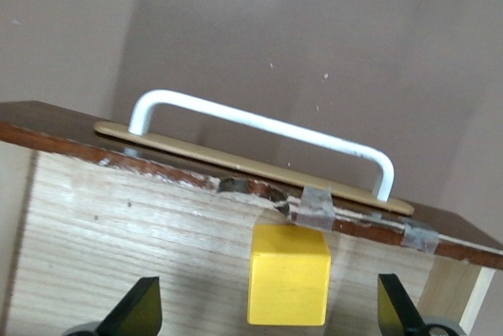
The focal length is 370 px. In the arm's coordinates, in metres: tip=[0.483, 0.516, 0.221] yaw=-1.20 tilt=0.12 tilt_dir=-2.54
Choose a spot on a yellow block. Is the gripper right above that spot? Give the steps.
Yellow block: pixel (290, 260)
Going straight down, the gripper lands at: (275, 155)
Gap right in the picture ≈ 0.010 m
Gap up in the picture ≈ -0.021 m
Picture right, in the arm's axes = (cos(yaw), sin(yaw)) = (cos(-1.20), sin(-1.20)) = (0.362, -0.932)
Picture up, in the arm's axes = (-sin(yaw), cos(yaw)) = (0.932, 0.362)
Move = gap right · picture right + gap up · picture up = 0.010 · (0.362, -0.932) + (-0.021) · (0.932, 0.362) = (-0.016, -0.017) m
Target = tip + move = (0.483, 0.516) + (-0.016, -0.017) = (0.467, 0.499) m
Length of the move = √((-0.016)² + (-0.017)²) = 0.023 m
Lined up (within 0.02 m)? 0.023 ≥ 0.02, so no
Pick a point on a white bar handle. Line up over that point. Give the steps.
White bar handle: pixel (151, 99)
Going straight down, the gripper lands at: (275, 155)
Gap right in the picture ≈ -0.070 m
Gap up in the picture ≈ 0.074 m
Picture right, in the arm's axes = (cos(yaw), sin(yaw)) = (cos(-1.20), sin(-1.20)) = (0.362, -0.932)
Picture up, in the arm's axes = (-sin(yaw), cos(yaw)) = (0.932, 0.362)
Move = gap right · picture right + gap up · picture up = -0.070 · (0.362, -0.932) + 0.074 · (0.932, 0.362) = (0.044, 0.092) m
Target = tip + move = (0.483, 0.516) + (0.044, 0.092) = (0.527, 0.608) m
Length of the move = √(0.044² + 0.092²) = 0.102 m
Already lined up (within 0.02 m)? 0.102 ≥ 0.02, so no
